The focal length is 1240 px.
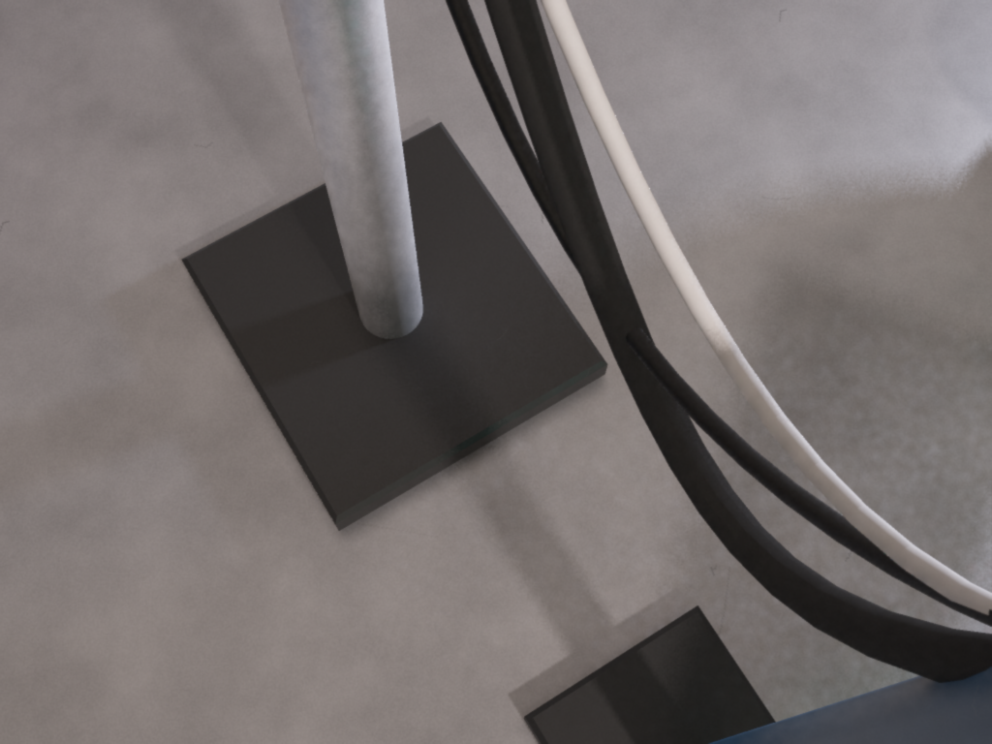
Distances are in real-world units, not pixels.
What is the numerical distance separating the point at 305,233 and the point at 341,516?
0.112 meters

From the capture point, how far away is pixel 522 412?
45.5 cm

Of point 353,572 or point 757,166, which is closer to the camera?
point 353,572

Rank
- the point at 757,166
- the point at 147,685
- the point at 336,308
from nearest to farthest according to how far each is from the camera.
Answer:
the point at 147,685 < the point at 336,308 < the point at 757,166

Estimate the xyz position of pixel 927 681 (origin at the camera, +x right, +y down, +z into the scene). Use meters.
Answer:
(0.059, 0.043, 0.170)

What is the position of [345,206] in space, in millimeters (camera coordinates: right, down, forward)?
(-44, -49, 365)

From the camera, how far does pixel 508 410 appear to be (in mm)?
453

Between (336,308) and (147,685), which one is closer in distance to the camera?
(147,685)

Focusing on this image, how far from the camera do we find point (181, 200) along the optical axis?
498 mm

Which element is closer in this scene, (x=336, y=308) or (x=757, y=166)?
(x=336, y=308)

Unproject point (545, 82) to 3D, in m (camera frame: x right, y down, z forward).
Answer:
(0.008, -0.044, 0.189)

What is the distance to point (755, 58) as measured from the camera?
522 mm

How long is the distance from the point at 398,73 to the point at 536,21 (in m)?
0.346

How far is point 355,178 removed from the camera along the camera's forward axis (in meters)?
0.346

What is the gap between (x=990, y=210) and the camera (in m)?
0.499

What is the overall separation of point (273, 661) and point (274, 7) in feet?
0.901

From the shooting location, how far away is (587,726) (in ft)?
1.365

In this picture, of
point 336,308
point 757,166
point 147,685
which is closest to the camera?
point 147,685

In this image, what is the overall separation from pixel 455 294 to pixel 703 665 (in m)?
0.162

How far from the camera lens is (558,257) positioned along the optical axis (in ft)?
1.610

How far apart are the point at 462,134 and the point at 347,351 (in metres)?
0.110

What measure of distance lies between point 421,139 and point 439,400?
0.110m

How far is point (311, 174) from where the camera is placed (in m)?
0.503
